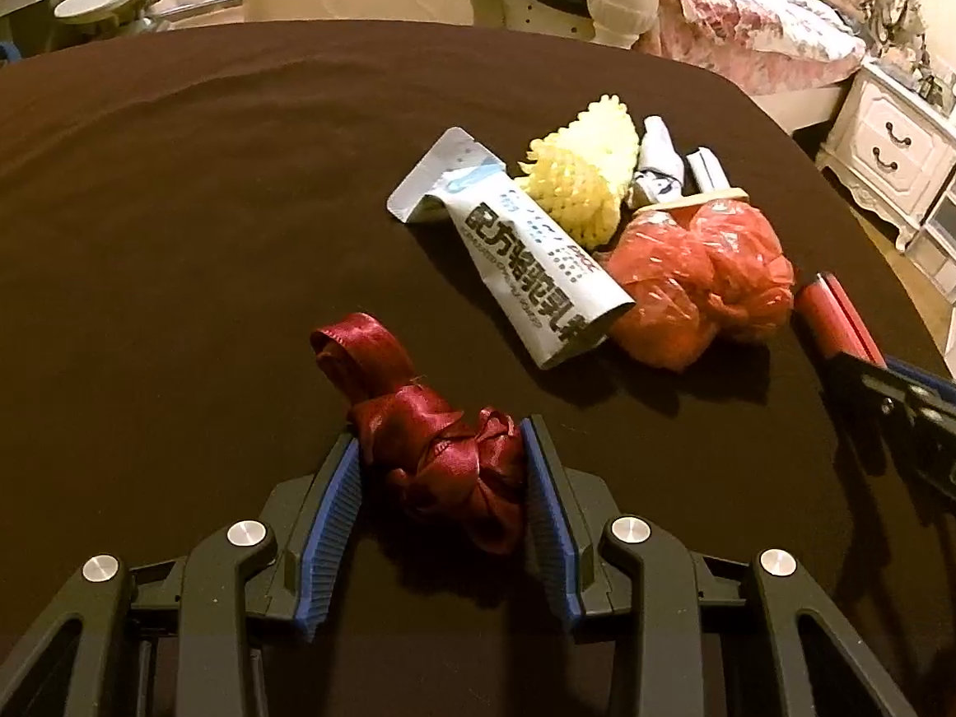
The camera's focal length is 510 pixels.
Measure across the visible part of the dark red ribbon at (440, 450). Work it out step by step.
Actual size: about 5.7 cm
Edges: (316, 361), (521, 509)
Size in pixels = sqrt((521 - 316)^2 + (509 - 361)^2) = 253 px
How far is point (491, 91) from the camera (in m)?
0.283
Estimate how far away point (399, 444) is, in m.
0.108
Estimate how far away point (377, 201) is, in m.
0.204
